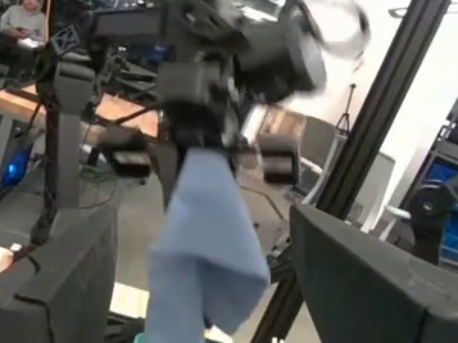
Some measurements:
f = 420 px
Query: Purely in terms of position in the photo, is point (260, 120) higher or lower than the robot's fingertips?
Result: higher
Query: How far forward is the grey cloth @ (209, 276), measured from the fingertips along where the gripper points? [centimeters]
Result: 16.2 cm
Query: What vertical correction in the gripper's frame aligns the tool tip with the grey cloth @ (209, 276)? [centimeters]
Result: down by 13.6 cm
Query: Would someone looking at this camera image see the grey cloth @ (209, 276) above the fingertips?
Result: no
